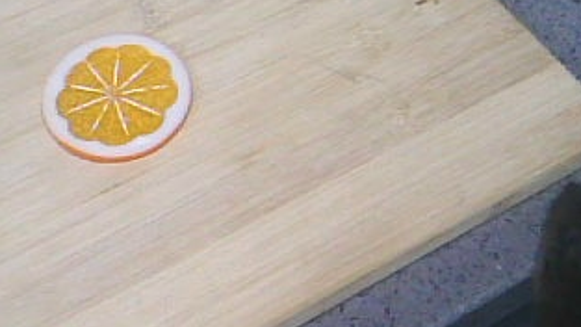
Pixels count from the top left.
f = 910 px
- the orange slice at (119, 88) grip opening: 2 inches.
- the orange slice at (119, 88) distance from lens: 14 inches.
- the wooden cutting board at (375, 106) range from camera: 14 inches.
